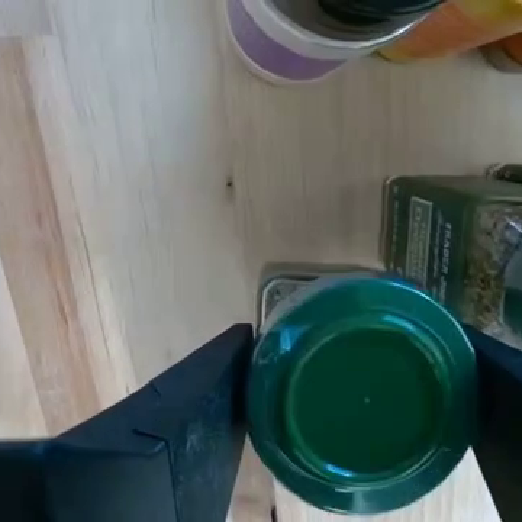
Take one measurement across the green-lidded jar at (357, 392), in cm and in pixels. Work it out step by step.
Physical size ~ 4.2 cm
Edge pixels: (247, 392), (476, 392)
Size in the image = 476 - 247 = 229 px
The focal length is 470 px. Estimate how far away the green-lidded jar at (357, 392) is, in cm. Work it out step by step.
Depth = focal length * physical size / size in the image = 470 * 4.2 / 229 = 8.6 cm
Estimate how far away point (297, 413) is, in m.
0.083
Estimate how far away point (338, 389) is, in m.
0.083
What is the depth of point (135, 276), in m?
0.232
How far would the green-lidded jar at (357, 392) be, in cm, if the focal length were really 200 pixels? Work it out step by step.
Depth = focal length * physical size / size in the image = 200 * 4.2 / 229 = 3.7 cm
